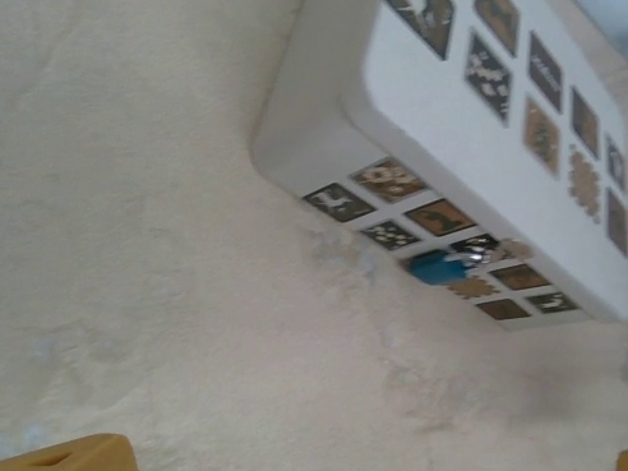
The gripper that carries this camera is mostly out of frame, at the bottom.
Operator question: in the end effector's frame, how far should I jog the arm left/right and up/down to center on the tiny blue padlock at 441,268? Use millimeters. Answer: You'd move 35mm right and 51mm down.
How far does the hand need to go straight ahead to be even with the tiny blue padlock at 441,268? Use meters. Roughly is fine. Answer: Approx. 0.18m.
